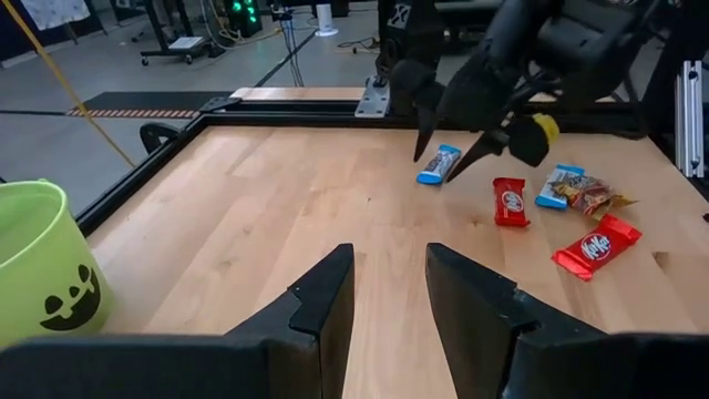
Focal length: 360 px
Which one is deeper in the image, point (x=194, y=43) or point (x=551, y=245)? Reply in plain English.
It would be point (x=194, y=43).
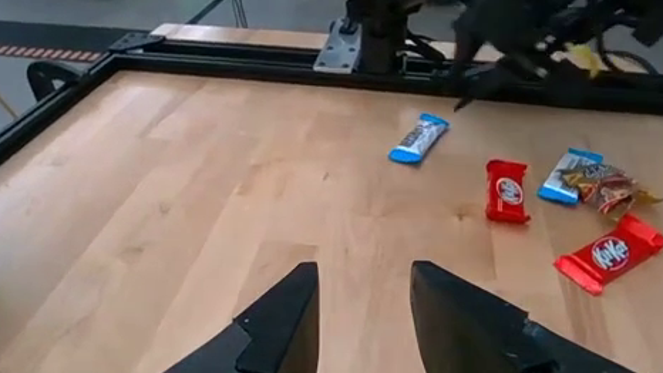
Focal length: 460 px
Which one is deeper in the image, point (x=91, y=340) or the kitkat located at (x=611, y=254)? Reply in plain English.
It would be the kitkat located at (x=611, y=254).
